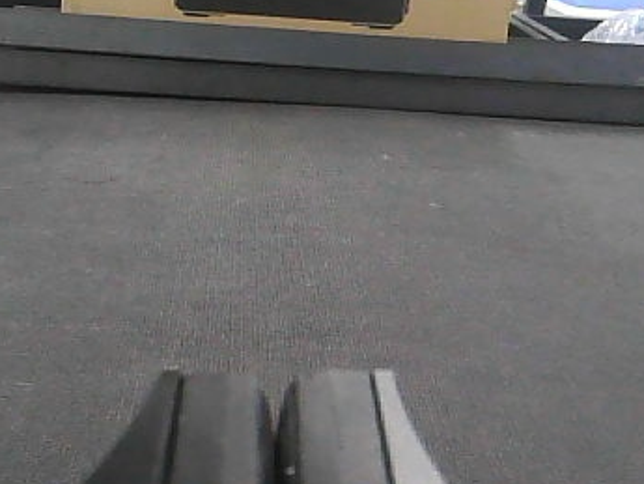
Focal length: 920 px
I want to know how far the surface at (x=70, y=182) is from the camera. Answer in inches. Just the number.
26.0
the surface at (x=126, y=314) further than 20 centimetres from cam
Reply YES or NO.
YES
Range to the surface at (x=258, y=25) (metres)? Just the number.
0.905
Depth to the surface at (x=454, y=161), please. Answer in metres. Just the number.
0.793
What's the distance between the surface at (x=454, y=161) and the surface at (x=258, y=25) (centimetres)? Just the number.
25.5
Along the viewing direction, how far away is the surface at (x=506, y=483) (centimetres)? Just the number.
38.5
